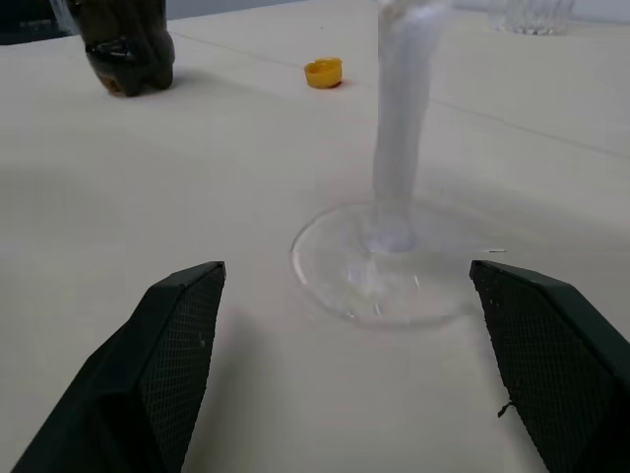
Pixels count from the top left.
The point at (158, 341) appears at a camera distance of 6 cm.
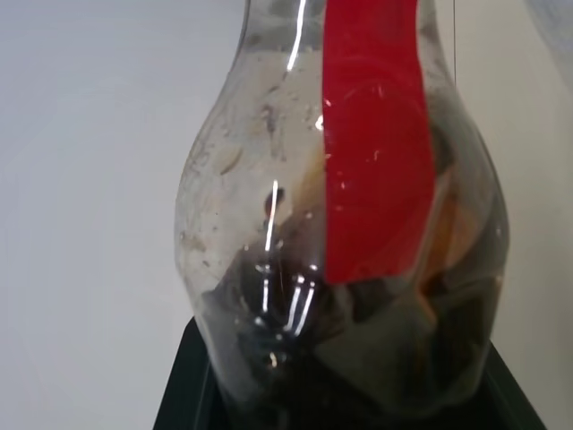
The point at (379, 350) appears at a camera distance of 7 cm.
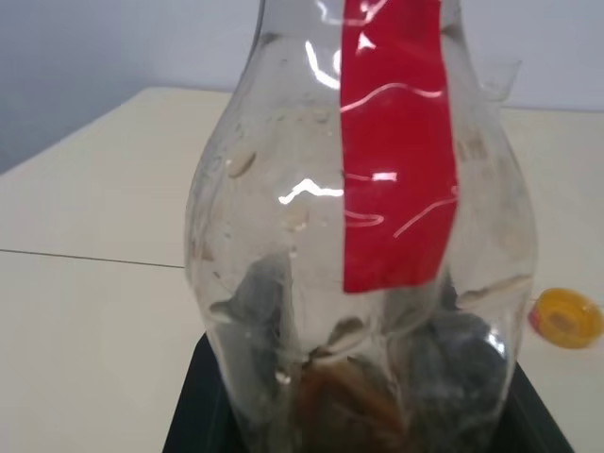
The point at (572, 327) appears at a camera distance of 21 cm.
